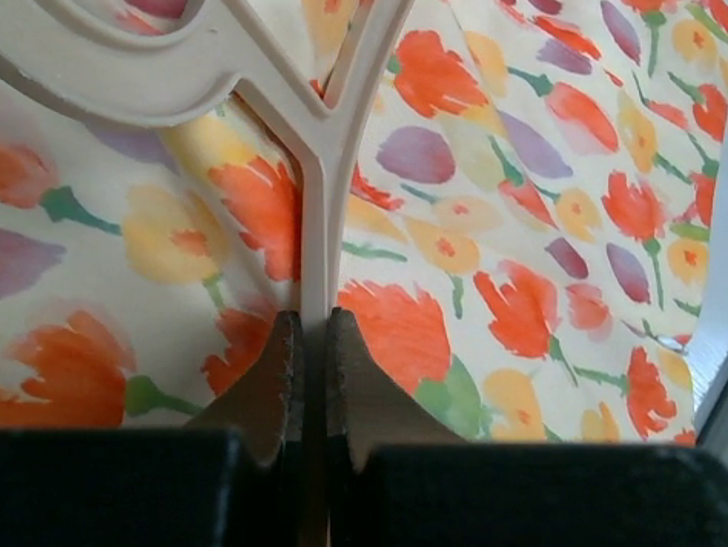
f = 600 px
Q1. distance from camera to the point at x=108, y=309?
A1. 12.7 cm

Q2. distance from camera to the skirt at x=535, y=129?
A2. 21.5 cm

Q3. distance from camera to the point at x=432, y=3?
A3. 19.4 cm

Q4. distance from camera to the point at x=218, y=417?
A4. 8.5 cm

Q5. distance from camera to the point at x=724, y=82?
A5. 26.1 cm

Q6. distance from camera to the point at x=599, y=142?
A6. 22.9 cm

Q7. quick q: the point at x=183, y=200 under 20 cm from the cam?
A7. yep

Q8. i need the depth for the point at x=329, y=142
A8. 15.6 cm

